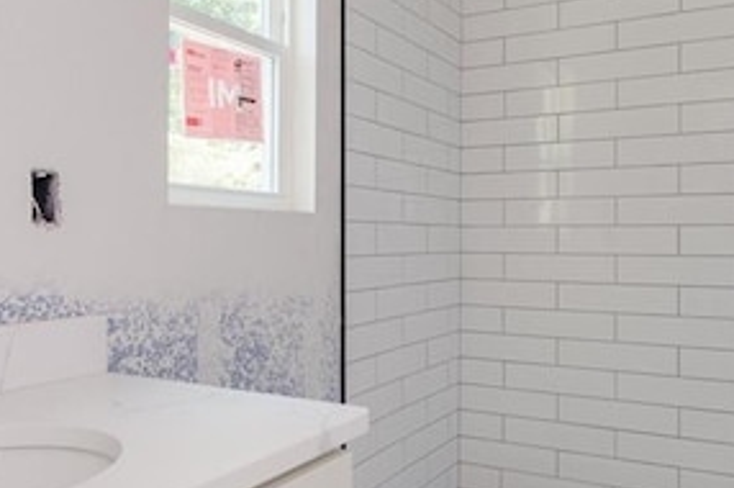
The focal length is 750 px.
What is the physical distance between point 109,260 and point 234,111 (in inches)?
25.5

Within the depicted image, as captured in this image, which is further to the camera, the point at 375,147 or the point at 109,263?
the point at 375,147

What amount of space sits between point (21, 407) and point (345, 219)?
1.19 meters

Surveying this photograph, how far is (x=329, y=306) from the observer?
2.08 m

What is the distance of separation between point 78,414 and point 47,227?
0.39 m

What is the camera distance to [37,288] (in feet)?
4.07

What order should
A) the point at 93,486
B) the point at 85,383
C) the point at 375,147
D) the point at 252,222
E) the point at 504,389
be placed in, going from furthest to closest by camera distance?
the point at 504,389 → the point at 375,147 → the point at 252,222 → the point at 85,383 → the point at 93,486

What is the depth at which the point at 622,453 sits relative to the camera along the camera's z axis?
2.59m

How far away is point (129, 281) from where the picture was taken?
4.68ft

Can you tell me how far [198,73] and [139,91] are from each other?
329 millimetres

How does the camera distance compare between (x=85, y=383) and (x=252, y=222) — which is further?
(x=252, y=222)

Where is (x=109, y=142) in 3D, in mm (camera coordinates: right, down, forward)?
(-493, -191, 1392)

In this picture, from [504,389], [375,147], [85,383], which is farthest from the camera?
[504,389]

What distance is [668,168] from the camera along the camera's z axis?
2.55 metres

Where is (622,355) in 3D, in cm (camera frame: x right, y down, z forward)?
(86, 38, 260)

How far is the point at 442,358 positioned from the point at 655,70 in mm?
1200

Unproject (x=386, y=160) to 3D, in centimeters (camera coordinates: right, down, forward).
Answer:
(5, -26, 236)

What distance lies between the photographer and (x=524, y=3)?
109 inches

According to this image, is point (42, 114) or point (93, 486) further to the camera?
point (42, 114)

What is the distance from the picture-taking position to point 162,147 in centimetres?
152

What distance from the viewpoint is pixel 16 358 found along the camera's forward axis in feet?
3.89

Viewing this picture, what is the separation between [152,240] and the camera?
1.49 metres

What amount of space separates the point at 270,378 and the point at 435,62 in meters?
1.36
